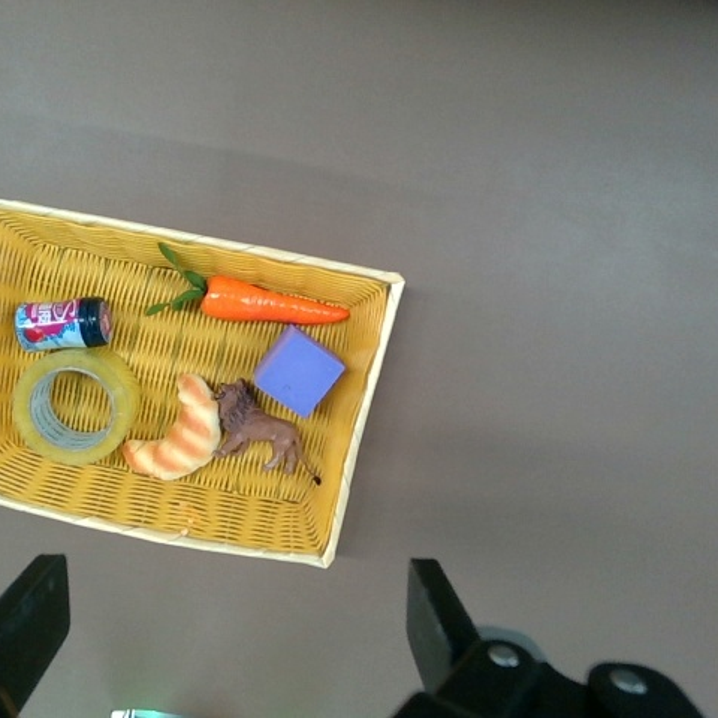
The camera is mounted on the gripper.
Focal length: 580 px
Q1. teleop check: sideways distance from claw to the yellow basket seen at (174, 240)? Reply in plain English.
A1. That's 0.081 meters left.

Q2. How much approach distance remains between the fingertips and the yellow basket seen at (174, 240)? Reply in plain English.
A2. Roughly 0.368 meters ahead of the tips.

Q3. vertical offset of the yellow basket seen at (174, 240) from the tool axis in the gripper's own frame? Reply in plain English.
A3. It's 0.126 meters up in the gripper's frame.

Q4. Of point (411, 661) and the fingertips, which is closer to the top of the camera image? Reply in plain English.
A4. The fingertips are closer to the top edge than point (411, 661).

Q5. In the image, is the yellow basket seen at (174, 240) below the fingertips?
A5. No.

